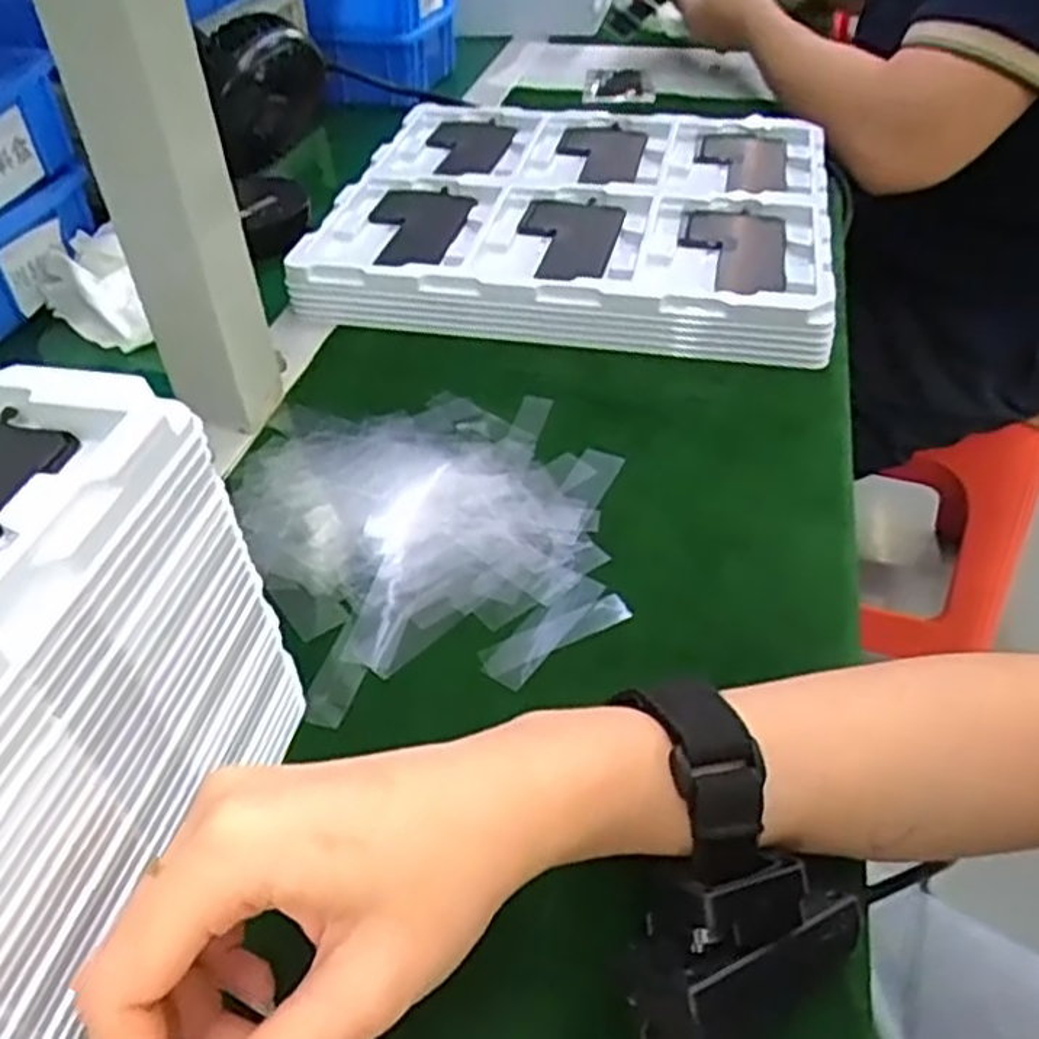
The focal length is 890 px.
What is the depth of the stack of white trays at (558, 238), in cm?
60.1
